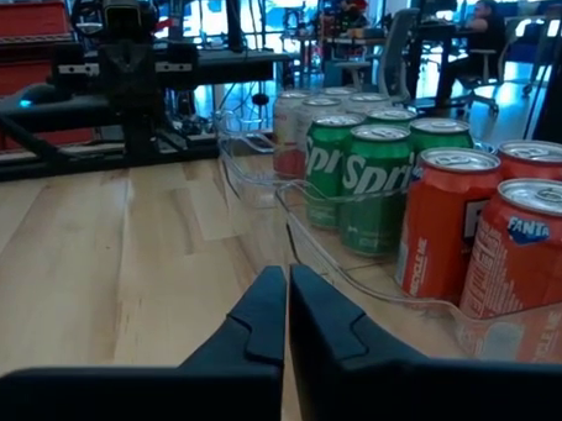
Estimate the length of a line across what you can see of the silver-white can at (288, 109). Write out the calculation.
Actual span ≈ 8.2 cm
Edges: (278, 144), (295, 90)
Apparent span = √((295 - 278)² + (144 - 90)²) = 57 px
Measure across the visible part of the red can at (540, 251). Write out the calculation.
Actual span ≈ 7.9 cm
Edges: (530, 307), (553, 182)
Apparent span = √((553 - 530)² + (307 - 182)²) = 127 px
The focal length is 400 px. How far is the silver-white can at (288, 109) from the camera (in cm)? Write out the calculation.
Distance from the camera = focal length · actual span / apparent span = 400 · 8.2 / 57 = 57.5 cm
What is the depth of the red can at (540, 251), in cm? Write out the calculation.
Distance from the camera = focal length · actual span / apparent span = 400 · 7.9 / 127 = 24.9 cm
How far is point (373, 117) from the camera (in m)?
0.44
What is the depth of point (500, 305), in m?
0.25
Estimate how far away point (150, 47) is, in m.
0.52
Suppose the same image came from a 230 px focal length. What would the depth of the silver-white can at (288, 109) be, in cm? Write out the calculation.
Distance from the camera = focal length · actual span / apparent span = 230 · 8.2 / 57 = 33.1 cm
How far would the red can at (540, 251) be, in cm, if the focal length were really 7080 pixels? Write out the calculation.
Distance from the camera = focal length · actual span / apparent span = 7080 · 7.9 / 127 = 440.4 cm
